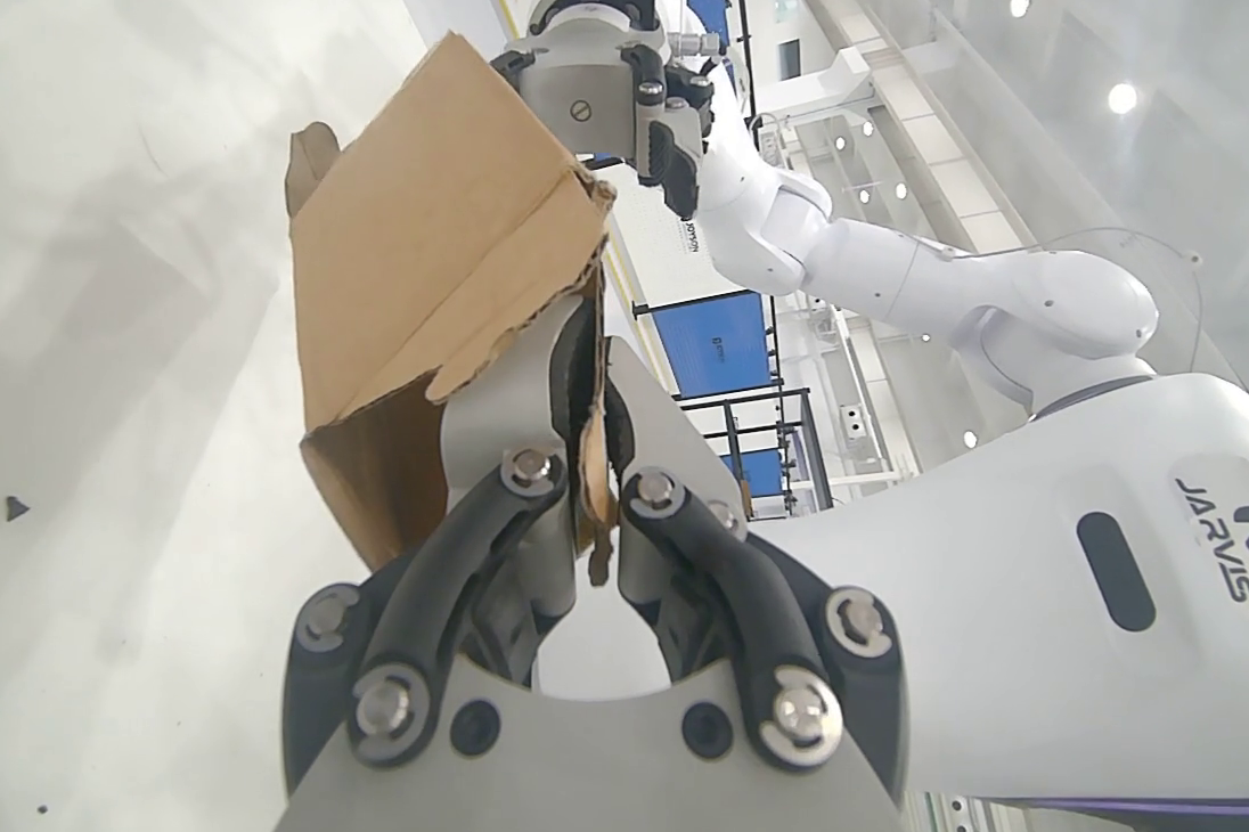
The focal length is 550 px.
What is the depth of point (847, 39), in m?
5.772
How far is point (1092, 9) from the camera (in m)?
3.558
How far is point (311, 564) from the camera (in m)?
0.296
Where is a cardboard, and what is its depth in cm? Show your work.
Pixel: (454, 220)
Edge pixels: (303, 392), (556, 142)
Size in pixels = sqrt((556 - 303)**2 + (392 - 142)**2) = 356 px
Real size ~ 7.5 cm
Distance from the camera = focal length * real size / size in pixels = 550 * 7.5 / 356 = 11.6 cm
